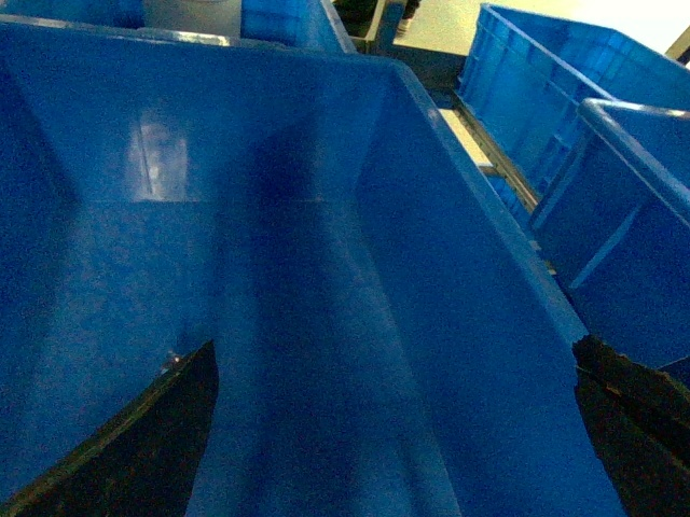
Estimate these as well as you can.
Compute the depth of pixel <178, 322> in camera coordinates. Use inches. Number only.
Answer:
14.7
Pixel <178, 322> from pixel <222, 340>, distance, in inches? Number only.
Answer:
1.7
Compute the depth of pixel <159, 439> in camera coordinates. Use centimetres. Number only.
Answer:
7.6
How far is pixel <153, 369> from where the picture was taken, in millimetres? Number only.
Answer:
341
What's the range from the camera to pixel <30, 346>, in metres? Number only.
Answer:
0.329
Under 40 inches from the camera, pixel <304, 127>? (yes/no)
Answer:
yes
